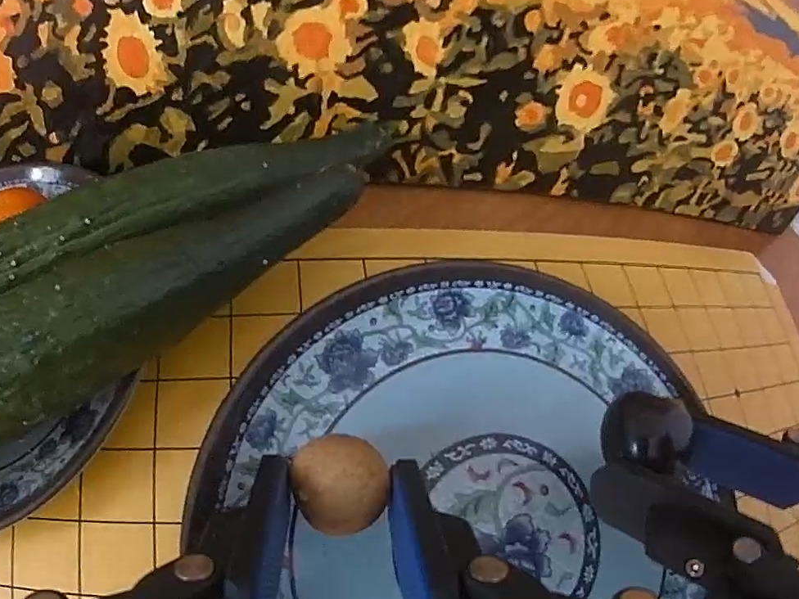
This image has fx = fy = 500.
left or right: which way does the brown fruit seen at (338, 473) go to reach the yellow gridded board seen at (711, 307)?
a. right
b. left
a
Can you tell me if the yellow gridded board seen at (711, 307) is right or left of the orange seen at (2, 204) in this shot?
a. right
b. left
a
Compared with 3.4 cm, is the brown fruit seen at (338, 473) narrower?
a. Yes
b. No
a
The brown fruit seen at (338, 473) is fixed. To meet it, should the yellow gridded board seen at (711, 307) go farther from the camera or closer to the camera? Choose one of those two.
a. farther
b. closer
b
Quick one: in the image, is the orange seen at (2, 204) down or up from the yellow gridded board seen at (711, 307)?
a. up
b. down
a
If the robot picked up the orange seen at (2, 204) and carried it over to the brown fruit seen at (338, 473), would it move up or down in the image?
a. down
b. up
a
